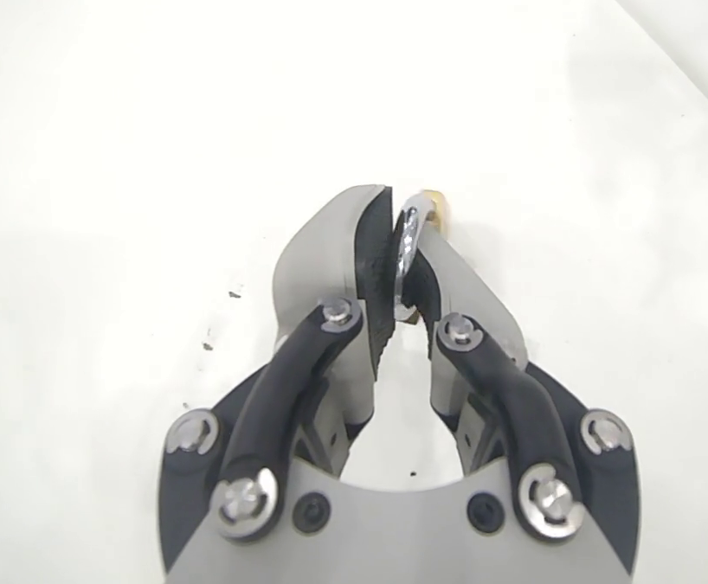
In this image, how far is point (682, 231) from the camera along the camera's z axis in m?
0.151

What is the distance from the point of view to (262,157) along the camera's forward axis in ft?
0.547

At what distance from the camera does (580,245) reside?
15.6cm

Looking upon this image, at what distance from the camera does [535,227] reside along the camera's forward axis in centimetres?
15.8

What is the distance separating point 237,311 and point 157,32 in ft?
0.396

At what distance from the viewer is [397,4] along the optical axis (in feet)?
0.500

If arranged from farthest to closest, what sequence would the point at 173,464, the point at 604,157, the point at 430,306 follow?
the point at 604,157
the point at 430,306
the point at 173,464

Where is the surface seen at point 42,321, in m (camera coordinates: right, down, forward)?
(-0.129, 0.012, 0.186)

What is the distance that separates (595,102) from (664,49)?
0.038 meters

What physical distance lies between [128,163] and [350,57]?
0.101 m

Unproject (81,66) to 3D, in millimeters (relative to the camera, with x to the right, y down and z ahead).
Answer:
(-116, -94, 171)

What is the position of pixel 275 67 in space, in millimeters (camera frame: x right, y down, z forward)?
(-33, -91, 162)

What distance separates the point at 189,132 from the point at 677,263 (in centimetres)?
20.7

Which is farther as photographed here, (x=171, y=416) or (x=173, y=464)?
(x=171, y=416)

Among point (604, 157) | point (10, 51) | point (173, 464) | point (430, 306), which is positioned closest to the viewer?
point (173, 464)

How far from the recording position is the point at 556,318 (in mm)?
162

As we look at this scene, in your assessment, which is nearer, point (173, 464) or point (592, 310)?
point (173, 464)

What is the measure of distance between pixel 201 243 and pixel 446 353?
126 millimetres

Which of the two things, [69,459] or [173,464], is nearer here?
[173,464]

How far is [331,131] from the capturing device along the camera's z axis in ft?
0.532

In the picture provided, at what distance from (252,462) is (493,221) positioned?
127 mm

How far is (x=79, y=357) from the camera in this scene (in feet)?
0.611

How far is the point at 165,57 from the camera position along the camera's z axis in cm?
16.6
